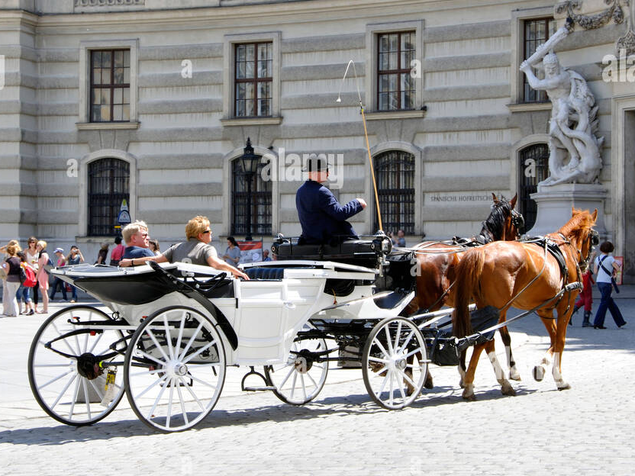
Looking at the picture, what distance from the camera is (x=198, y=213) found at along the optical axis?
37.5 meters

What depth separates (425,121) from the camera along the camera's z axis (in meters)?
34.9

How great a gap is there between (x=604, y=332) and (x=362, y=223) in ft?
54.0

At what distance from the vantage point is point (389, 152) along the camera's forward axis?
35567 millimetres

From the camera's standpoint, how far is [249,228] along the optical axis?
3483 cm

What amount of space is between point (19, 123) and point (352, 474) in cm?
3182

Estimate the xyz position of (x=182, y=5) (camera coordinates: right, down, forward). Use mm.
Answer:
(-4274, -7331, 37887)

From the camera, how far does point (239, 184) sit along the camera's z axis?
37.8 meters

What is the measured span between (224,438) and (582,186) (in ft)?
70.0

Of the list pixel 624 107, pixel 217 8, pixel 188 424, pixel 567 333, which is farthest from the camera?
pixel 217 8

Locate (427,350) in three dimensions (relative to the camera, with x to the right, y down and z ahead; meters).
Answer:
(1.11, 1.14, 12.27)

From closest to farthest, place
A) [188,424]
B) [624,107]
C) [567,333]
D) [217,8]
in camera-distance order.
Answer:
1. [188,424]
2. [567,333]
3. [624,107]
4. [217,8]

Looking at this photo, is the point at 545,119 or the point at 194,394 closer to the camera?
the point at 194,394

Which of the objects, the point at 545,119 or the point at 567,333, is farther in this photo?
the point at 545,119

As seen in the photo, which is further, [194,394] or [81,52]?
[81,52]

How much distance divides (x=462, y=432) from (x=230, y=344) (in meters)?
2.18

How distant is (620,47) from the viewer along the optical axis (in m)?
29.5

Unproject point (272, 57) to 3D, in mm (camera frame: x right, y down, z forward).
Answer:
(-1410, -5606, 37376)

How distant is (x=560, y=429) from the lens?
10.1 metres

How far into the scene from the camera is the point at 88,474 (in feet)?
27.1

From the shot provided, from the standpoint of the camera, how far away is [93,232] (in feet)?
127

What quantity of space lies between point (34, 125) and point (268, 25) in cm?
836

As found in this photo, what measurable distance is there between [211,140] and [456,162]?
817 cm
